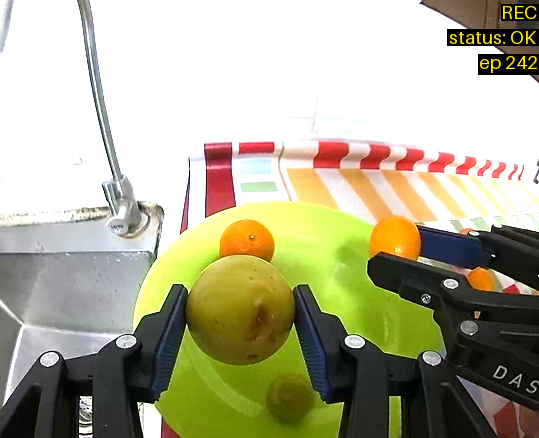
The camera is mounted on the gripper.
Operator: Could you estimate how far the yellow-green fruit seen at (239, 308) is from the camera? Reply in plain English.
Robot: The estimated depth of the yellow-green fruit seen at (239, 308) from the camera is 9.4 centimeters.
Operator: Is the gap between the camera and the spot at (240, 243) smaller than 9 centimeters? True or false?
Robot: false
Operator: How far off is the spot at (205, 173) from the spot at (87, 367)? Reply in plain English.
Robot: The distance from the spot at (87, 367) to the spot at (205, 173) is 27.9 centimeters.
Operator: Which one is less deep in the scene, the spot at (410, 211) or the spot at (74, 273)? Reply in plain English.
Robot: Depth-wise, of the spot at (410, 211) and the spot at (74, 273), the nearer is the spot at (74, 273).
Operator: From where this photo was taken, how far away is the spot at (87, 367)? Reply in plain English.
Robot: The spot at (87, 367) sits 6.0 centimeters from the camera.
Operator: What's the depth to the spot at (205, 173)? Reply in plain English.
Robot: Seen from the camera, the spot at (205, 173) lies at a depth of 31.9 centimeters.
